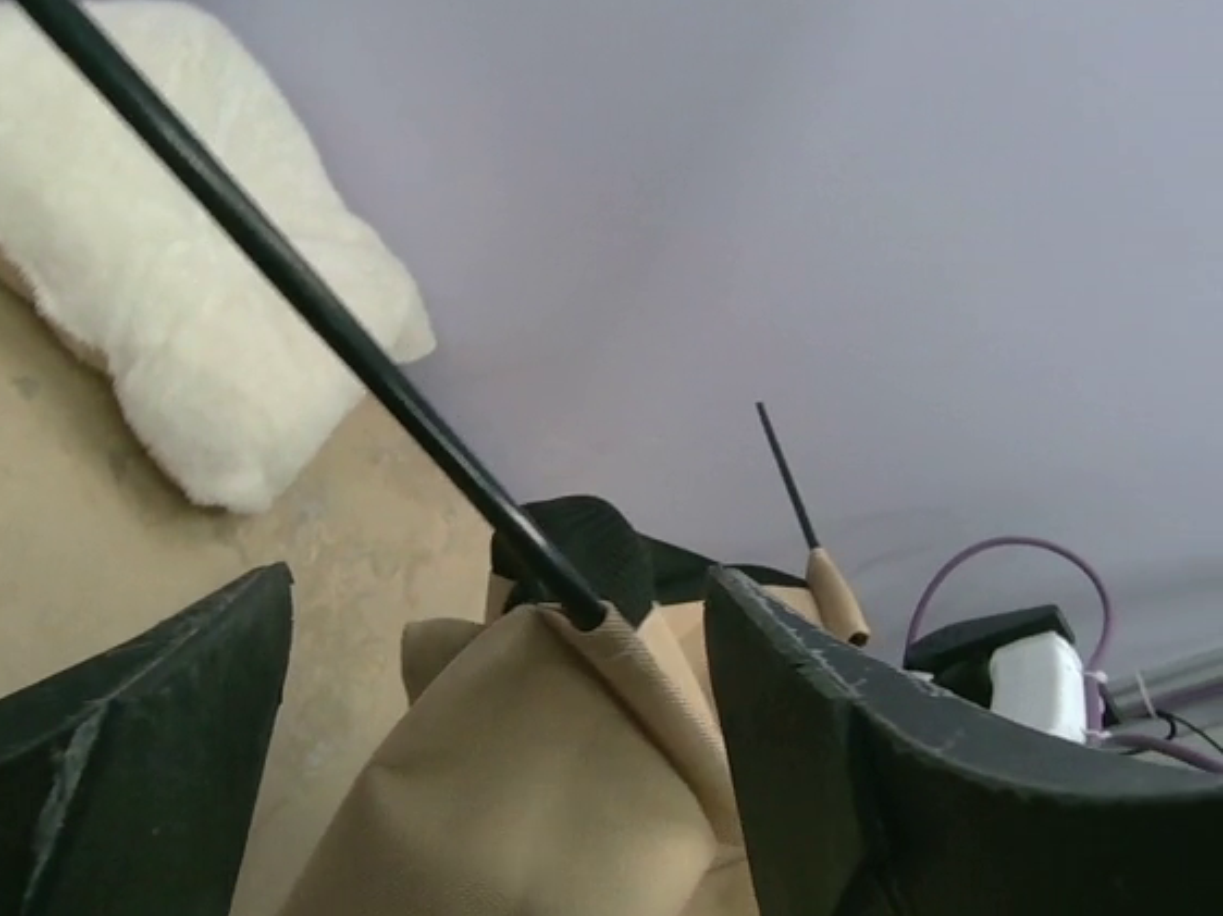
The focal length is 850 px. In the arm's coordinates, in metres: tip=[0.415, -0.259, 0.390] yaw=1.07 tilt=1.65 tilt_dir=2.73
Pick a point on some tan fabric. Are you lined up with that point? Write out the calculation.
Tan fabric: pixel (542, 810)
Going straight down, the gripper lands: below the picture
Gap right in the picture ≈ 0.063 m
Gap up in the picture ≈ -0.004 m
Picture right, in the arm's axes = (cos(yaw), sin(yaw)) = (cos(1.07), sin(1.07)) = (0.480, 0.877)
Picture up, in the arm's axes = (-sin(yaw), cos(yaw)) = (-0.877, 0.480)
Move = gap right × picture right + gap up × picture up = 0.063 × (0.480, 0.877) + (-0.004) × (-0.877, 0.480) = (0.034, 0.053) m
New position = tip + move = (0.415, -0.259) + (0.034, 0.053) = (0.449, -0.206) m
Distance to move = √(0.034² + 0.053²) = 0.063 m
Lined up (within 0.02 m)? 0.063 ≥ 0.02, so no
